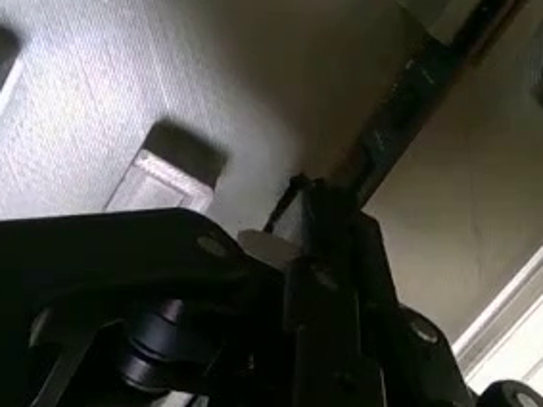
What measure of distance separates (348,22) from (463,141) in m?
0.036

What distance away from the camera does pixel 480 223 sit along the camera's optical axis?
0.563 ft

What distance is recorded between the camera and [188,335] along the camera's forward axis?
104 millimetres

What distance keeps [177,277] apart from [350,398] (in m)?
0.029

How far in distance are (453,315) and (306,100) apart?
6.5cm

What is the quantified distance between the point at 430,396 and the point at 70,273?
0.163 ft

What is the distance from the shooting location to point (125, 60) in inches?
6.17

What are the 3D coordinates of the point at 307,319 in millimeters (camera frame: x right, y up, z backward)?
(5, -16, -105)

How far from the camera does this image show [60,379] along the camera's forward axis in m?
0.094

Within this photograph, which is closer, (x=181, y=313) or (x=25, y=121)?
(x=181, y=313)

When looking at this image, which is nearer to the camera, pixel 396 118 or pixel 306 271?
pixel 306 271

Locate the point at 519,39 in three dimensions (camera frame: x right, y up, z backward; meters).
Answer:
(0.050, 0.033, -0.155)

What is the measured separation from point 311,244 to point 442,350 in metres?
0.031

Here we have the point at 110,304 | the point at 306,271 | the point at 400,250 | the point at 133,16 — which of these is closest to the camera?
the point at 110,304

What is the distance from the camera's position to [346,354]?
0.097 metres

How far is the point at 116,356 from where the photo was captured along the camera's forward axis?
10.2cm

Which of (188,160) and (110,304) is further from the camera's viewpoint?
(188,160)

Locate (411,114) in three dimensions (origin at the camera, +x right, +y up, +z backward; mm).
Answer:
(29, 18, -157)

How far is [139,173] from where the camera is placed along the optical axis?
158 millimetres

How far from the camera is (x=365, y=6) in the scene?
0.153 metres

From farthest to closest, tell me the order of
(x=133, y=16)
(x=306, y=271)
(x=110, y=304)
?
(x=133, y=16), (x=306, y=271), (x=110, y=304)

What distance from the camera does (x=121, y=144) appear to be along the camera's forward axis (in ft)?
0.538

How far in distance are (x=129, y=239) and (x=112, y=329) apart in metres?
0.012
